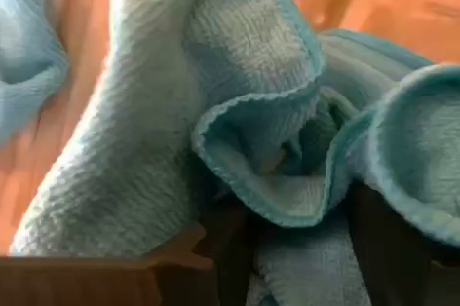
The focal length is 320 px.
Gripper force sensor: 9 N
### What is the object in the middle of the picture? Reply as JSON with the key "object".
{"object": "towel"}

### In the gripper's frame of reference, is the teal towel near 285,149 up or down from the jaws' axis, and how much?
About 22 mm up.

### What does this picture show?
It shows crumpled light blue-teal towels on an orange-brown surface, with dark parts along the bottom edge.

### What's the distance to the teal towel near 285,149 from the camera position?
Around 93 mm.

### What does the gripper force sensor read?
The gripper force sensor reads 9 N.

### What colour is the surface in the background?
Orange-brown

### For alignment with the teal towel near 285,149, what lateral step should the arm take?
Looks like 8 mm left.

